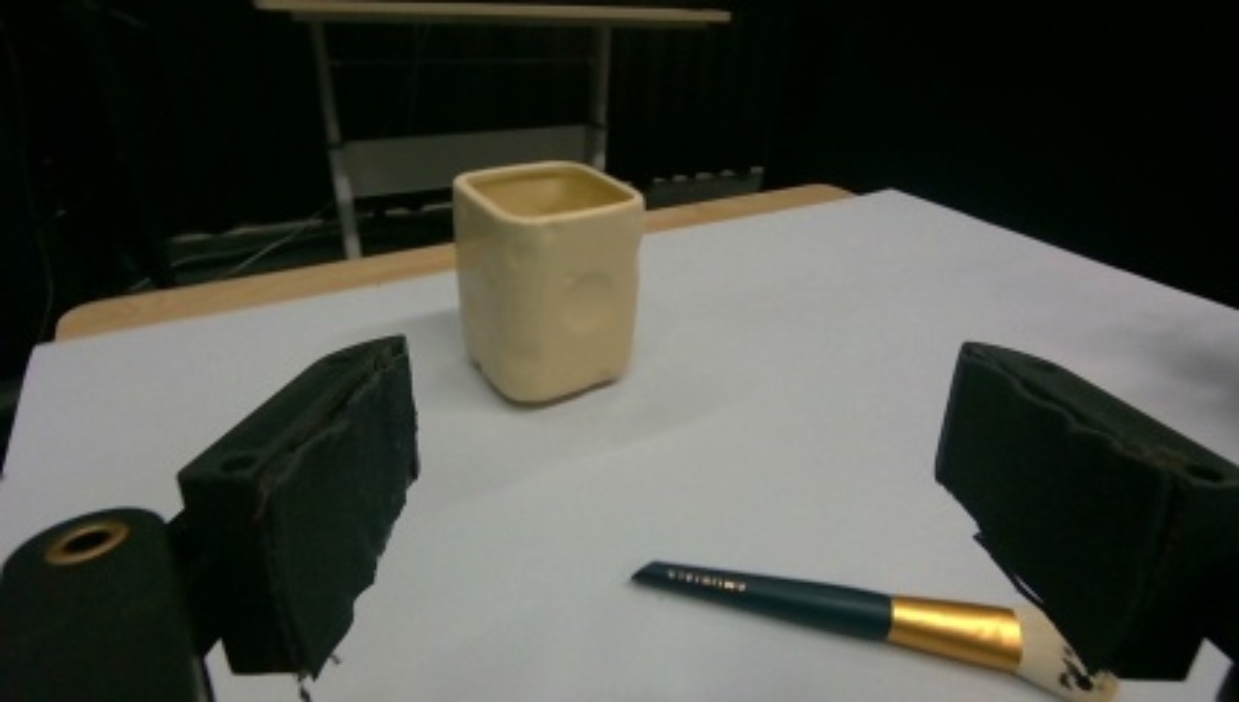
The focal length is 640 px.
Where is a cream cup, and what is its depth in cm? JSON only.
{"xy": [547, 279], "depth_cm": 30.8}
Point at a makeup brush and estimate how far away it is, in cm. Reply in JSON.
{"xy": [863, 618], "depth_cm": 23.8}
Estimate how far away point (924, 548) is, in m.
0.29
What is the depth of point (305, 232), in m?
2.12
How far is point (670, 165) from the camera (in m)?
2.68
